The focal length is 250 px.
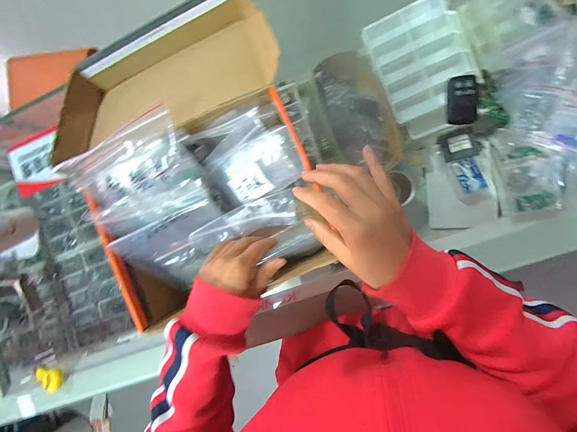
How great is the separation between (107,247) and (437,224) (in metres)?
0.668

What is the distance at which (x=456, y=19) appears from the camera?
0.531 m

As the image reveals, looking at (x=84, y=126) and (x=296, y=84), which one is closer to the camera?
(x=84, y=126)

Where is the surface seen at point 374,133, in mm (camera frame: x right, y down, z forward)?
(203, -195, 583)

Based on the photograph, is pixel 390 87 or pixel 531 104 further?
pixel 390 87

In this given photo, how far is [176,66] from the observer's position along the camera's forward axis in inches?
18.34

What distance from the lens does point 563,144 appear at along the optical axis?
1.003 ft

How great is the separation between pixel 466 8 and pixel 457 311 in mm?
656

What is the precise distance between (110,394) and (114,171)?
1.666 m

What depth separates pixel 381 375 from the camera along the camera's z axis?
0.199m

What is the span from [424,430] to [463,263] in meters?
0.124

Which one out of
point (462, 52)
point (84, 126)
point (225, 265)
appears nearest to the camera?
point (225, 265)

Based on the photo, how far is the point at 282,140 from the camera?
0.300m

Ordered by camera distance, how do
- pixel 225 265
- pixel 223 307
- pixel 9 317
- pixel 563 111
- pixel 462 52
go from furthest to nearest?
pixel 462 52 > pixel 9 317 > pixel 563 111 > pixel 225 265 > pixel 223 307

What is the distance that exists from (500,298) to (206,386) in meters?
0.274

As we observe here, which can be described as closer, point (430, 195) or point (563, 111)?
point (563, 111)

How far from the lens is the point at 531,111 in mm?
306

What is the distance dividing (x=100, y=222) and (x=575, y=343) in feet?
1.601

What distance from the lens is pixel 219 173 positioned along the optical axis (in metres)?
0.328

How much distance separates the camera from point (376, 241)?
0.640 feet

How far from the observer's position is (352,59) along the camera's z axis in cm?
59.7

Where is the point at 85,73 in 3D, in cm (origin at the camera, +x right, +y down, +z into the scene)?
(-32.6, -22.8, 39.8)

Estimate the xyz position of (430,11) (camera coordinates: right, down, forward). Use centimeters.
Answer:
(30.4, -44.0, 53.2)
